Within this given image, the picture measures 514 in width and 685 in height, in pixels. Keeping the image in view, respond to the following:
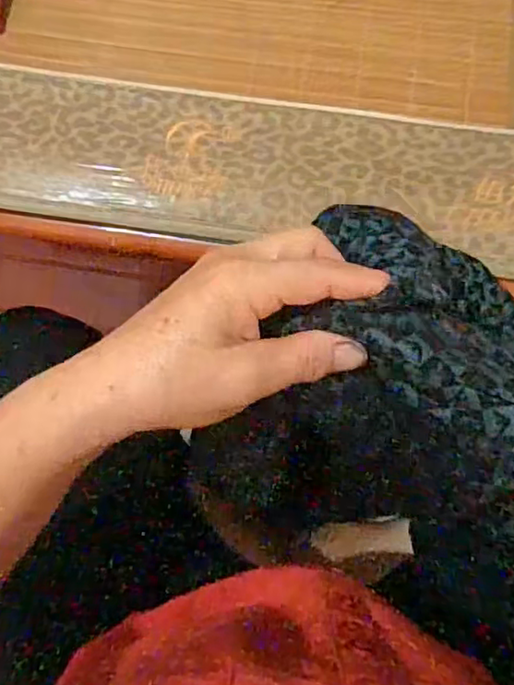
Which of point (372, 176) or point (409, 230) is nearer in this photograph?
point (409, 230)

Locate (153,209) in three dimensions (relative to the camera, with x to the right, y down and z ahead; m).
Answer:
(-0.088, -0.113, 0.508)

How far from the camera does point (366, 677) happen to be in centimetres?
30.3

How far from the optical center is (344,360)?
276 millimetres

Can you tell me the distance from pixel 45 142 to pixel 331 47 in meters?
0.272

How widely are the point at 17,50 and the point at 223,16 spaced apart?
0.193m

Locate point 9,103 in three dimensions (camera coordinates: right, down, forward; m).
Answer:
(-0.222, -0.215, 0.521)

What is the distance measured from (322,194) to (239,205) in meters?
0.069

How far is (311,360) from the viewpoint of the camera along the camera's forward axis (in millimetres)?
271

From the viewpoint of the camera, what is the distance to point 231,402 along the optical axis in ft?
0.839

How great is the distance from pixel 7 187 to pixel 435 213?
360 mm

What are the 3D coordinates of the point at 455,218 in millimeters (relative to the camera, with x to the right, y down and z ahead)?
(162, -103, 499)

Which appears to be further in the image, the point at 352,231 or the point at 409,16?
the point at 409,16

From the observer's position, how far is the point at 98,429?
25.2 centimetres

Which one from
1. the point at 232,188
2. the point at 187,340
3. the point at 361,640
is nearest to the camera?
the point at 187,340

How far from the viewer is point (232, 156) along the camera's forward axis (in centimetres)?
50.6

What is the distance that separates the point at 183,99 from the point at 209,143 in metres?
0.051

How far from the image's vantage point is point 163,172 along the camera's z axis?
0.506 m

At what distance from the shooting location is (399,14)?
1.727ft

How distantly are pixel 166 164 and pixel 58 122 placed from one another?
0.108m

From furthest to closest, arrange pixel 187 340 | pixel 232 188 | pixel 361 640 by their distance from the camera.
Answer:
1. pixel 232 188
2. pixel 361 640
3. pixel 187 340

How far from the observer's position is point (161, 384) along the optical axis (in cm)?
24.7

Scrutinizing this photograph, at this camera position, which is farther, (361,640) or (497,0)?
(497,0)
